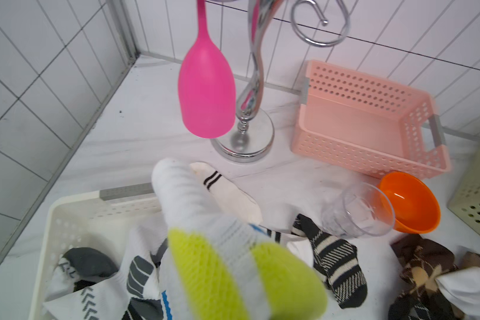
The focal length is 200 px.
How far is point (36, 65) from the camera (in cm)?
36.3
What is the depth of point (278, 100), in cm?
50.2
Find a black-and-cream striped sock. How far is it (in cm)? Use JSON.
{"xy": [335, 264], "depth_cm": 33.0}
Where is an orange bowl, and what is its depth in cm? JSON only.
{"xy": [410, 195], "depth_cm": 38.9}
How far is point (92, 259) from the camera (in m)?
0.285
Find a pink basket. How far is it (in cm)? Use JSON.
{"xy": [363, 115], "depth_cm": 50.7}
